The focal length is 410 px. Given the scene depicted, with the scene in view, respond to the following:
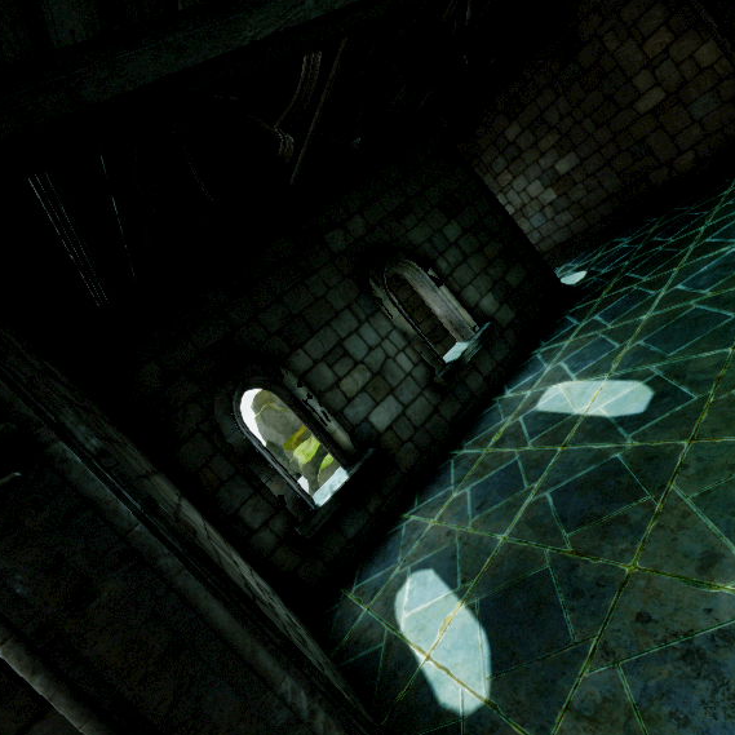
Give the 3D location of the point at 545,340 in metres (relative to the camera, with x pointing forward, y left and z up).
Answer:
(7.47, -3.16, 0.49)

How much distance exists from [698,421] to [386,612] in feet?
11.1

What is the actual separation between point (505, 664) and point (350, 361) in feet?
13.5

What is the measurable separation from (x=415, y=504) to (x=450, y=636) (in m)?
2.35

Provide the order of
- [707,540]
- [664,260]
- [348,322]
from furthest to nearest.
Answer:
[664,260] > [348,322] > [707,540]

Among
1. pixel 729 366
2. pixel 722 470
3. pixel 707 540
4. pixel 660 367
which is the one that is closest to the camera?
pixel 707 540

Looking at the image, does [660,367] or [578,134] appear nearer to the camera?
[660,367]

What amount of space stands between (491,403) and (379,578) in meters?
3.31

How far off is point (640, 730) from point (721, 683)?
0.46 meters

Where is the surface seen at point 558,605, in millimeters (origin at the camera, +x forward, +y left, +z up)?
(3019, -1374, -1713)

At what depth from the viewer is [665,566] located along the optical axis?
2733 millimetres

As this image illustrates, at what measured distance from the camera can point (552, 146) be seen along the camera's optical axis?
32.4ft

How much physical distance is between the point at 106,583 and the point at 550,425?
4758mm

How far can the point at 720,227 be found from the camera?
6316 millimetres

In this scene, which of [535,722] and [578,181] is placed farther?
[578,181]

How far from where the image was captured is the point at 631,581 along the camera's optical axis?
2804 mm

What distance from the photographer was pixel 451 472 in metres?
5.83

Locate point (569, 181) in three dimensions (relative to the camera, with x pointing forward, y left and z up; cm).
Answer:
(1010, -481, 446)

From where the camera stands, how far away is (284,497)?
17.7 feet

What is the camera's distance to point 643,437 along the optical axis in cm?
383

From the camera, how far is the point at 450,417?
6700mm

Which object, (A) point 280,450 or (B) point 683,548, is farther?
(A) point 280,450

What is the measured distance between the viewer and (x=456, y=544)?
441 cm
